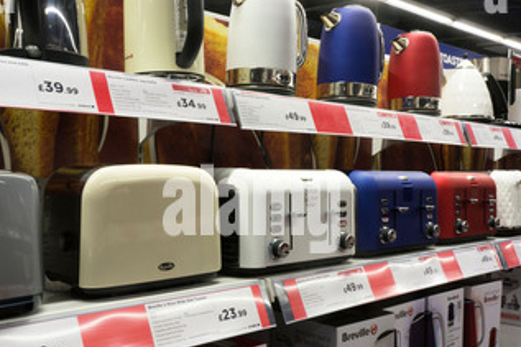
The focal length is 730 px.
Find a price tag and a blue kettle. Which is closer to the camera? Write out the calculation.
Price tag: at (202, 318), depth: about 123.7 cm
Blue kettle: at (350, 56), depth: about 171.9 cm
Comparison: 123.7 < 171.9
Answer: price tag
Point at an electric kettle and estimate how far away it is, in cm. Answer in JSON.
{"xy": [265, 37], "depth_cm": 151.4}
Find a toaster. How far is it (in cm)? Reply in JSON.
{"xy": [130, 227], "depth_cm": 122.6}
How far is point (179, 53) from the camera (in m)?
1.333
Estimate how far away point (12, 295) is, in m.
1.082
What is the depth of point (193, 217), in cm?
130.6
